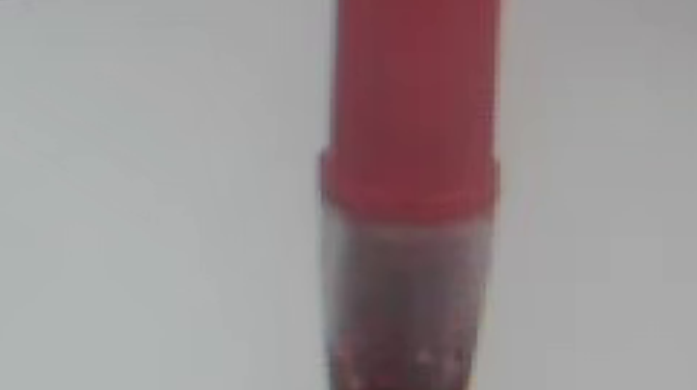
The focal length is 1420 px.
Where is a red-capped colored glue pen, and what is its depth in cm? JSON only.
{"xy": [409, 163], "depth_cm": 10.2}
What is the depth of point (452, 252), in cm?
10.5
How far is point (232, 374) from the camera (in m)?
0.504
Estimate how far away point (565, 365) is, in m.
0.509
